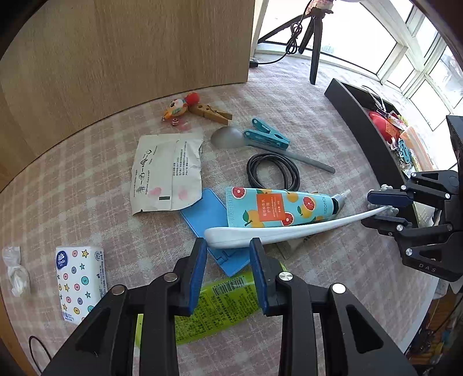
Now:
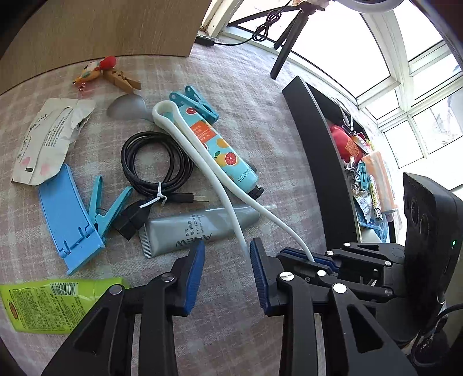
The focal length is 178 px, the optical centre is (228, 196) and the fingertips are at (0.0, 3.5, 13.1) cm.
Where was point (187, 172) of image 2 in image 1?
[297, 176]
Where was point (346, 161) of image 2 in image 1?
[389, 142]
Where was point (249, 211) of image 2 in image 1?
[339, 197]
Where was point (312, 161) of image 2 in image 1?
[366, 149]
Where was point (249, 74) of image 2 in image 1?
[296, 86]
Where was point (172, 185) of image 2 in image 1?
[292, 188]
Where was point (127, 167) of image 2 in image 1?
[255, 181]
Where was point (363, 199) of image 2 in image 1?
[408, 171]
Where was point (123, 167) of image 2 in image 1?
[250, 181]
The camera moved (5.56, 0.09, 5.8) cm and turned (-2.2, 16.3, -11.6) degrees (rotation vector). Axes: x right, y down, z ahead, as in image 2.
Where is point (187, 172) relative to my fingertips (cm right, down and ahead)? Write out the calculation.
In image 1: (297, 176)
Lens distortion: too large to triangulate
Depth ≈ 13.6 cm
Right of the camera ≈ -3.3 cm
Down from the camera ≈ -1.9 cm
From the fingertips = (right, down, depth) − fingertips = (-3.3, -1.9, 13.6) − (0.0, 3.5, 13.1) = (-3.3, -5.4, 0.5) cm
Would closing now pinch that exact spot? no
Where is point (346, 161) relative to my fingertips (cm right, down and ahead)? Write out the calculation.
In image 1: (389, 142)
Lens distortion: too large to triangulate
Depth ≈ 24.4 cm
Right of the camera ≈ 19.6 cm
Down from the camera ≈ -5.9 cm
From the fingertips = (right, down, depth) − fingertips = (19.6, -5.9, 24.4) − (0.0, 3.5, 13.1) = (19.6, -9.4, 11.3) cm
Would closing now pinch that exact spot? no
